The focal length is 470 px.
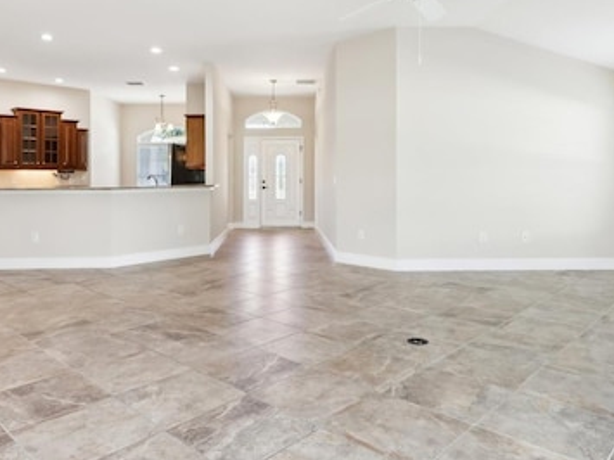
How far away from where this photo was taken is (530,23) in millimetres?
5122

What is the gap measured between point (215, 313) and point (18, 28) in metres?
4.36

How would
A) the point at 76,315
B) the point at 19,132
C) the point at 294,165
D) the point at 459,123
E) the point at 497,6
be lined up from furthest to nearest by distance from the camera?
the point at 294,165, the point at 19,132, the point at 459,123, the point at 497,6, the point at 76,315

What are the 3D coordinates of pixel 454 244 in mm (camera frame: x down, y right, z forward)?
(147, 1813, 5943)

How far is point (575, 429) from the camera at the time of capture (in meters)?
2.37

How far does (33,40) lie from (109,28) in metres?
1.30

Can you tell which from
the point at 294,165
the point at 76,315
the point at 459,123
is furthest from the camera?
the point at 294,165

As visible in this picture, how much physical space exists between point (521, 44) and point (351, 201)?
2.89 metres

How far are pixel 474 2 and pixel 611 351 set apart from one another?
3502 mm

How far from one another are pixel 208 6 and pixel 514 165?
13.4 ft

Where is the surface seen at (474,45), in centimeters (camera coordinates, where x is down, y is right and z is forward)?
(-231, 208, 568)

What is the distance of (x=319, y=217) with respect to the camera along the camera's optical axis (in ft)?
31.5

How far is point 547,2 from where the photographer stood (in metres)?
4.56

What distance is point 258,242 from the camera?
28.1 ft

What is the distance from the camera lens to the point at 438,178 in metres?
5.82

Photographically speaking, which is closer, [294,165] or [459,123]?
[459,123]

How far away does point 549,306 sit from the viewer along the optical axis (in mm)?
4451

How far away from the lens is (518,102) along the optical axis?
5781mm

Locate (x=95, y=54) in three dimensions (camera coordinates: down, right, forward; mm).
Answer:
(-2638, -3161, 6641)

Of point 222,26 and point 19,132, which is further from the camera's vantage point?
point 19,132

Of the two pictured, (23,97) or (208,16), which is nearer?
(208,16)

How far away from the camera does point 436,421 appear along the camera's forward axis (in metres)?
2.41

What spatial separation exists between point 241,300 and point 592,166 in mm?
4659
